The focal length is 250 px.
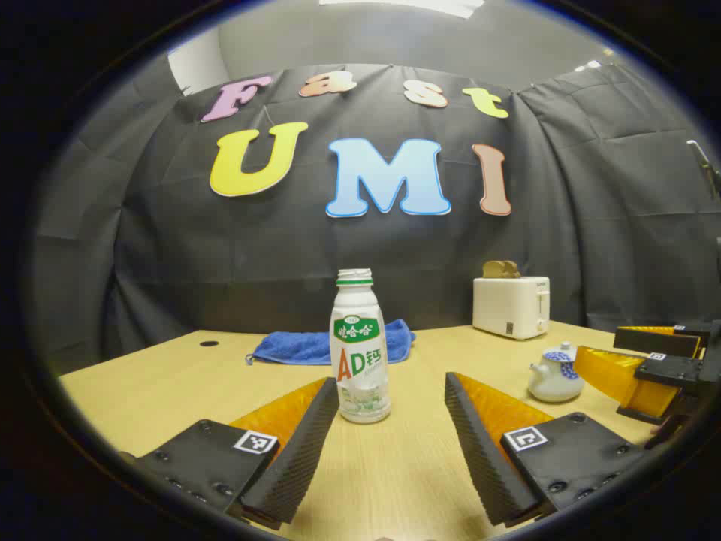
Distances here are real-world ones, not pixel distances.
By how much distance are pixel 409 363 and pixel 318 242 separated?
16.64 inches

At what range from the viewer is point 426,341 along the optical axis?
0.556 m

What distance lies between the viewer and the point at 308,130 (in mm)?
661

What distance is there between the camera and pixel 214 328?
659 mm

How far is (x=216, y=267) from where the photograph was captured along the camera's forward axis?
0.649m

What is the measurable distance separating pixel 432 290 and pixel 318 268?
12.96 inches

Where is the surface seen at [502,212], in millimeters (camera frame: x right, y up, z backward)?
(468, 226, -671)

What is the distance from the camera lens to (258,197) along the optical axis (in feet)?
2.139

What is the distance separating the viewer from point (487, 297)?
567 millimetres

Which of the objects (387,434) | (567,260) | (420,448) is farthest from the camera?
(567,260)

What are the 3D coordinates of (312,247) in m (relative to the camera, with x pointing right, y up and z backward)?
(-0.133, 0.071, -0.645)

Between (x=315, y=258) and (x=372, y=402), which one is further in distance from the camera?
(x=315, y=258)

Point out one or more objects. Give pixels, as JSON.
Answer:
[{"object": "upright water bottle", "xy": [360, 347]}]

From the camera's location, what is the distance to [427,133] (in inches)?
26.17

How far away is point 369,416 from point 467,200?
0.703 m

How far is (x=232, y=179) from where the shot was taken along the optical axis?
647 millimetres

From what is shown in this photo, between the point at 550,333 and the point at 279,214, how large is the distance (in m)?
0.842

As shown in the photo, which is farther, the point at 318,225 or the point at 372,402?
the point at 318,225
